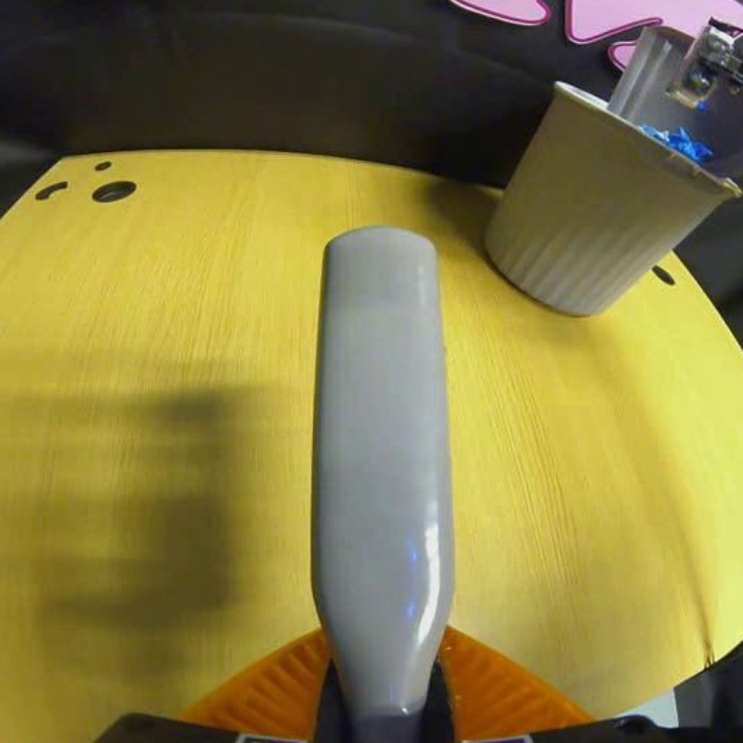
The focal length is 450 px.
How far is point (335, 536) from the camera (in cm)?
9.1
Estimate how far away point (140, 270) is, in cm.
26.3
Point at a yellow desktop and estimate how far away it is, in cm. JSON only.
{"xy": [81, 374], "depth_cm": 21.8}
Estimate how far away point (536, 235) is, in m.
0.30
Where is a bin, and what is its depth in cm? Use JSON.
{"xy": [599, 214], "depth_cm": 25.3}
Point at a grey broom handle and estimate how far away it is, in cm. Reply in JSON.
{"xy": [383, 446], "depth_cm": 9.7}
